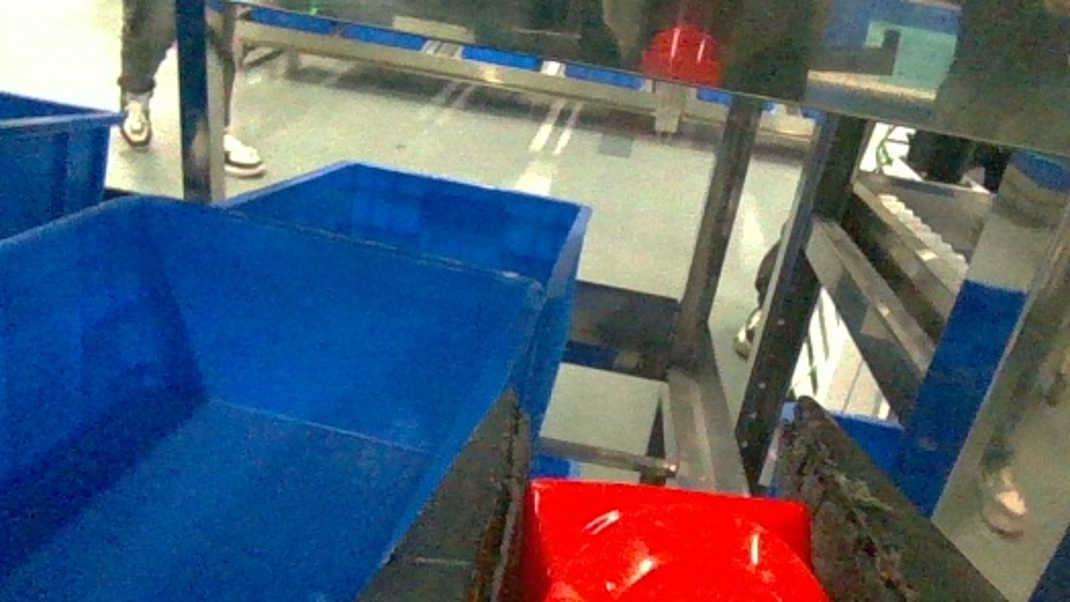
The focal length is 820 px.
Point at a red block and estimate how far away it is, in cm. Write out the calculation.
Position in the image: (662, 596)
Edge pixels: (521, 591), (821, 591)
Apparent size = 821 - 521 = 300 px
Actual size ~ 2.7 cm
Depth = focal length * actual size / apparent size = 820 * 2.7 / 300 = 7.4 cm
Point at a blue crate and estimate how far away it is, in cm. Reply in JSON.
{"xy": [41, 172], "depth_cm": 100.8}
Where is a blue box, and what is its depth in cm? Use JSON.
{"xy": [527, 235], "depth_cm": 109.5}
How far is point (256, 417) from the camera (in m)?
0.66
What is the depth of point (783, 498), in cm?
8.3
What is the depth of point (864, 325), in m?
0.69
